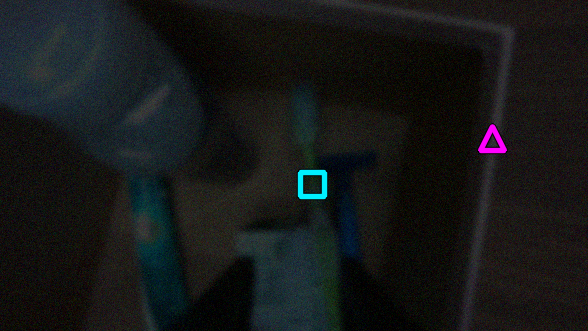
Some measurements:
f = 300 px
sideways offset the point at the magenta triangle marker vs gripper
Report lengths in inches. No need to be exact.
right by 2

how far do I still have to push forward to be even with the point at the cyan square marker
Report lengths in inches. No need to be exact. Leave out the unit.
3

